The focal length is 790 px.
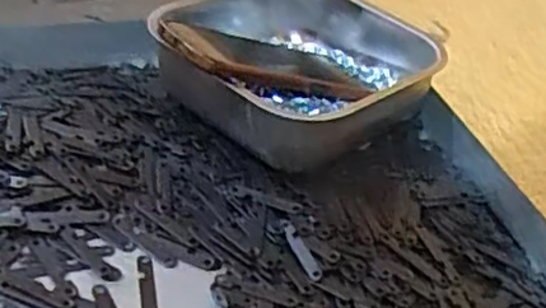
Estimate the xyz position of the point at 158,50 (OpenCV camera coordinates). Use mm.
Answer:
(-90, -83, 643)

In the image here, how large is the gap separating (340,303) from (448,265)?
78 mm

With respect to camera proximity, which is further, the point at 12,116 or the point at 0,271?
the point at 12,116

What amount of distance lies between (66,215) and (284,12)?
0.853 feet

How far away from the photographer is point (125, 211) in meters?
0.502

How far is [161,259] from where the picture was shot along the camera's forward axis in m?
0.481

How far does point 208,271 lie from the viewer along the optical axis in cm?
47.4

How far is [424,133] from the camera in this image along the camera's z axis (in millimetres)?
600

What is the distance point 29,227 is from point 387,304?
0.215m

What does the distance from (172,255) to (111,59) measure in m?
0.222

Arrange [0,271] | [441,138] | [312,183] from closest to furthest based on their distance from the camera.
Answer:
[0,271] < [312,183] < [441,138]

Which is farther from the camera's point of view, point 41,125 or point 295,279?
point 41,125

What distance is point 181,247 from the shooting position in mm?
487

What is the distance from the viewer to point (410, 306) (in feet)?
1.522

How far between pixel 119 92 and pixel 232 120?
0.103 m

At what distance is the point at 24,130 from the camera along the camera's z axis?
1.804 feet

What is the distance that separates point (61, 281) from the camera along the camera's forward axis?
0.455 meters

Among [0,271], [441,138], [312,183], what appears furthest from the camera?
[441,138]

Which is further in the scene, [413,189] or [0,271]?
[413,189]

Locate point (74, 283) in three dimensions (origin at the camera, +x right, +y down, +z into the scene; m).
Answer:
(-0.108, 0.071, 0.455)

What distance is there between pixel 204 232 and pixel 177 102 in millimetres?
133

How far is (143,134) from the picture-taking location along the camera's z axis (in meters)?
0.567

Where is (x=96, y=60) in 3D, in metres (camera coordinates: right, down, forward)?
(-0.139, -0.074, 0.646)
